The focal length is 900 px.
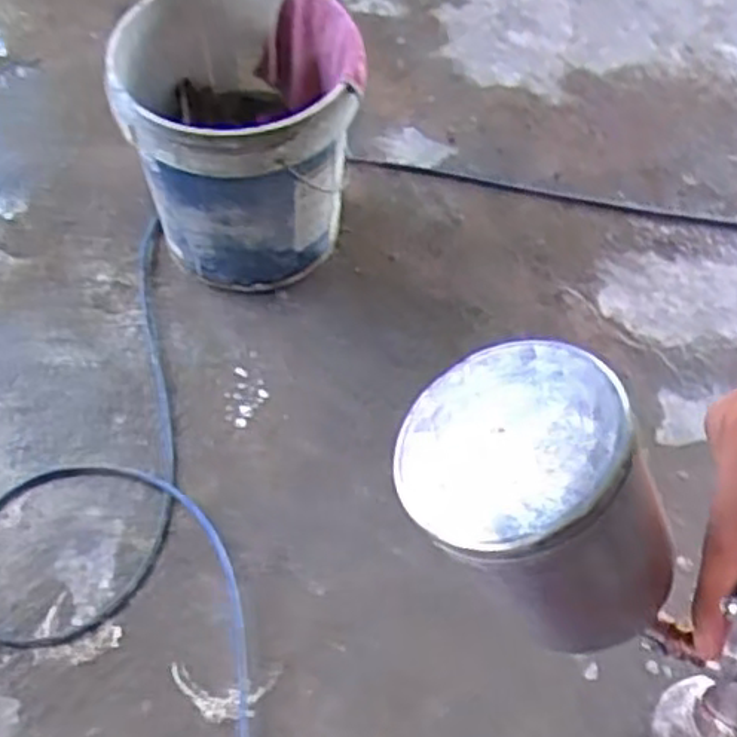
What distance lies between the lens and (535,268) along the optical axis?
1.42m

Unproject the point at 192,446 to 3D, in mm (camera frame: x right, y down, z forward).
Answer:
(-244, 108, 1237)

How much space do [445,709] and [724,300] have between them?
778 mm

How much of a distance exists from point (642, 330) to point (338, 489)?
0.53 m

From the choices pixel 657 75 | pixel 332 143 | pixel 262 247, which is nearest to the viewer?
pixel 332 143

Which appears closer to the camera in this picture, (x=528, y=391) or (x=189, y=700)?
(x=528, y=391)

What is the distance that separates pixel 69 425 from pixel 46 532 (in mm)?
165

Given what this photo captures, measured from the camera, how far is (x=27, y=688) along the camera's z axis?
1042mm

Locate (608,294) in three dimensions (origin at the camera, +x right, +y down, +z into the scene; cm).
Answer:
(37.1, -11.3, 139.7)

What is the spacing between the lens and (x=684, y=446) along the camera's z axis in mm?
1222

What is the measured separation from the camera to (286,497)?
118.8 cm

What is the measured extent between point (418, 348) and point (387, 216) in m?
0.28

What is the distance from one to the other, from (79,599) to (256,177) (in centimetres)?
57.9

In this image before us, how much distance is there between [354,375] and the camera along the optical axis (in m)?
1.31

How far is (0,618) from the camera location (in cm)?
107.8

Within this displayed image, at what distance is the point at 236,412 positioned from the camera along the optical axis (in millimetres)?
1269

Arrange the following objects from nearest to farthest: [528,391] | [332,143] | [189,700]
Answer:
[528,391] → [189,700] → [332,143]

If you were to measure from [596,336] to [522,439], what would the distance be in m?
1.12

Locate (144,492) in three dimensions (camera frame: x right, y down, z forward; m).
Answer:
(-0.297, 0.165, 1.186)

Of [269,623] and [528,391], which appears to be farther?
[269,623]

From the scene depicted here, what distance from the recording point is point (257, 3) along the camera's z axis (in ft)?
4.31

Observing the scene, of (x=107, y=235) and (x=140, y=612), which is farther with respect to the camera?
(x=107, y=235)

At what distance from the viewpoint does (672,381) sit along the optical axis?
1304 mm
